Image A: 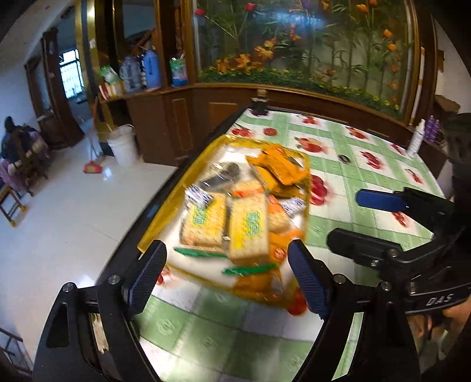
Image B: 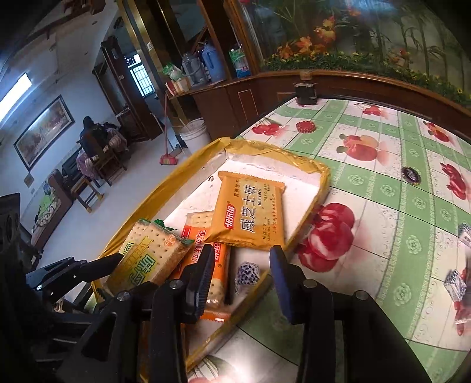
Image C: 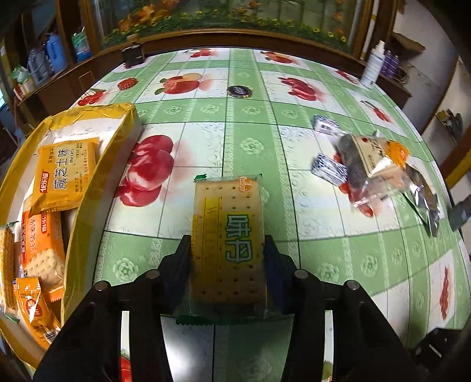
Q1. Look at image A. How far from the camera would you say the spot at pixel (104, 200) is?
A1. 136.6 cm

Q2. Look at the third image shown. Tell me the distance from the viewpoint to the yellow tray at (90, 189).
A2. 10.5 cm

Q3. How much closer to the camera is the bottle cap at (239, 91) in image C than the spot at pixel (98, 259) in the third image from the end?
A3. 71.7 cm

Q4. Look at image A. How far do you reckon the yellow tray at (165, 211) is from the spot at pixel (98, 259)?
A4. 115.3 cm

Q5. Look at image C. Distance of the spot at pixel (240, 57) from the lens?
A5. 34.2 cm

